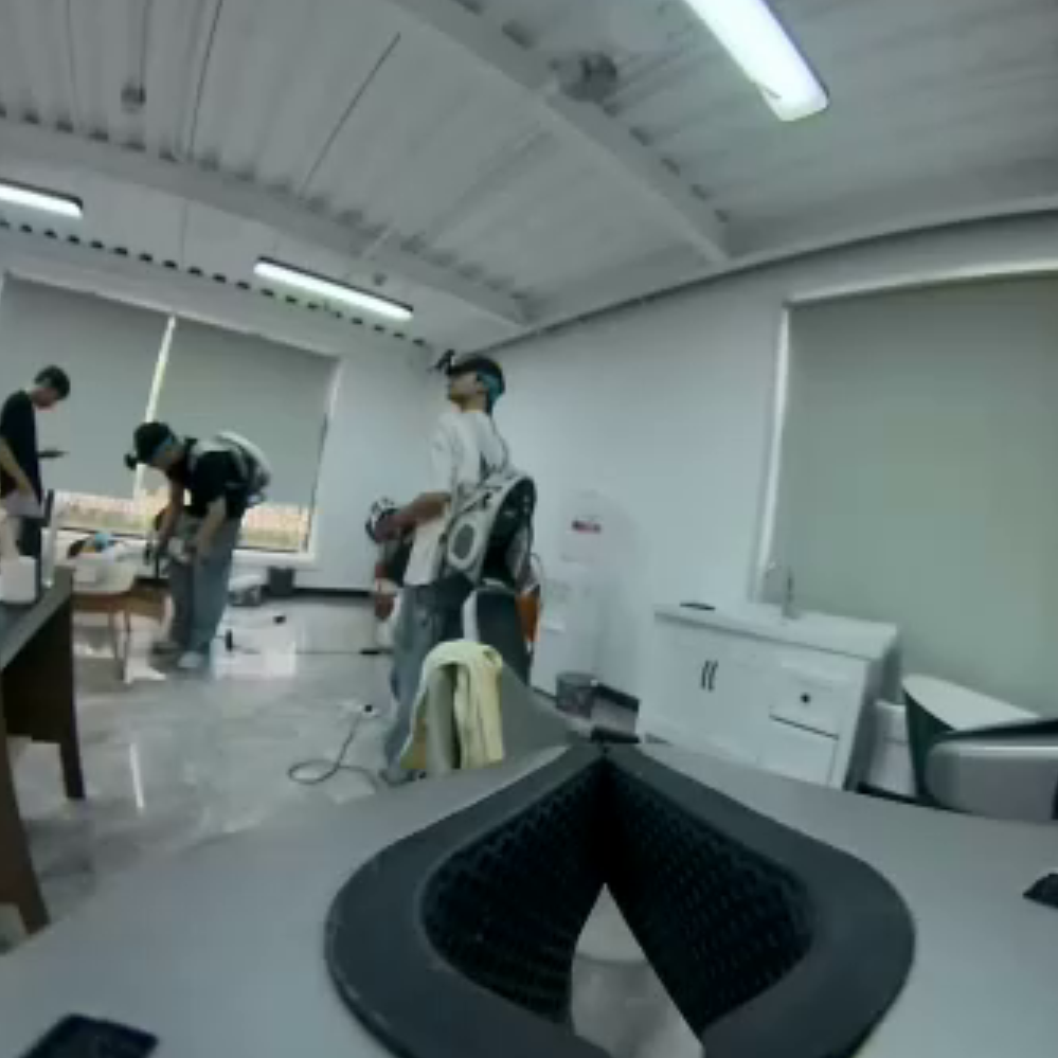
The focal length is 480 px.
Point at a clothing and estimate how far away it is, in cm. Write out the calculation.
Position in the image: (465, 700)
Edges: (417, 706), (500, 706)
Span in pixels = 500 − 417 = 83 px
Actual span ≈ 15.7 cm
Distance = focal length × actual span ÷ span in pixels = 480 × 15.7 ÷ 83 = 90.8 cm
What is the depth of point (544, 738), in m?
1.015
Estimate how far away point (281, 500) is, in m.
4.111
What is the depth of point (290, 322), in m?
3.939
